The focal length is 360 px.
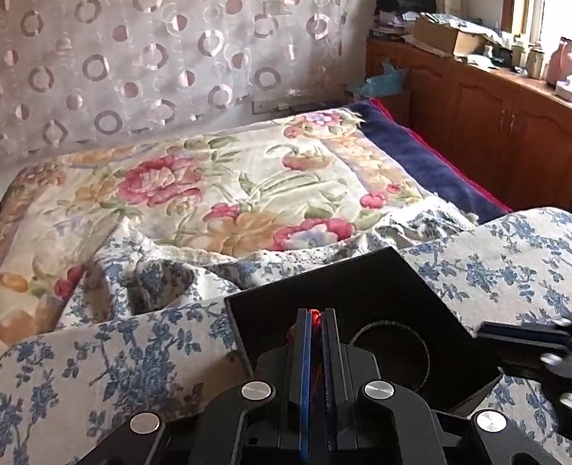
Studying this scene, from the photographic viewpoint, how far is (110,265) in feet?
2.16

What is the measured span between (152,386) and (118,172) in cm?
103.3

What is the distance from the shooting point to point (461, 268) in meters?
0.31

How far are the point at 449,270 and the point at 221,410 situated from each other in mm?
289

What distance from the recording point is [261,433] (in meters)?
0.07

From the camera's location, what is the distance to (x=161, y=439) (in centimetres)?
6.3

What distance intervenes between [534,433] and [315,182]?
86.0 cm

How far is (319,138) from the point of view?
1.22 meters

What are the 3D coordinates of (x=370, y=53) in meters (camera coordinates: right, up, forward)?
(0.509, 1.111, 1.983)

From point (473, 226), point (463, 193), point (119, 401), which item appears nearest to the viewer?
point (119, 401)

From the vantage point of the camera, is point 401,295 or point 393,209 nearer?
point 401,295

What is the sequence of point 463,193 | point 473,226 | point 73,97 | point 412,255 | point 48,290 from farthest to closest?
1. point 73,97
2. point 463,193
3. point 473,226
4. point 48,290
5. point 412,255

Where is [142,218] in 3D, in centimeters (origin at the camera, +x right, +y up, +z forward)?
(-37.6, 3.6, 88.7)

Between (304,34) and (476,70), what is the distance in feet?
3.25

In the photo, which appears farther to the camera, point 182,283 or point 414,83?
point 414,83

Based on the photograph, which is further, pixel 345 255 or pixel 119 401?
pixel 345 255

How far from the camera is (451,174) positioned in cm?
99.1

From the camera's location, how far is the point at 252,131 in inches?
50.38

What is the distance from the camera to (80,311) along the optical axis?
1.921 ft

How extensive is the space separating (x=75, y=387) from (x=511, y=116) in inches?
61.98

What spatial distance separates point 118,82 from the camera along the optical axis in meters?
1.64

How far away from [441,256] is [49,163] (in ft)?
4.32

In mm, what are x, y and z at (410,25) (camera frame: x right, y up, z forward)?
(684, 1179, 1702)
